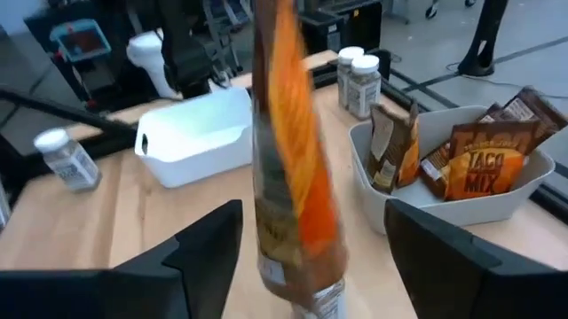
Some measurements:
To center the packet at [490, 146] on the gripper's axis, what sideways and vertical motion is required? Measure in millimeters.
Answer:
right by 208 millimeters; down by 37 millimeters
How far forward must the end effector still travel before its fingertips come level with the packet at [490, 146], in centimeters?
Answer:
19.5 centimeters
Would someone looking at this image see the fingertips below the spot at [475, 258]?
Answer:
no
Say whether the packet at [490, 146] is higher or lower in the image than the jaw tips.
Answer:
higher
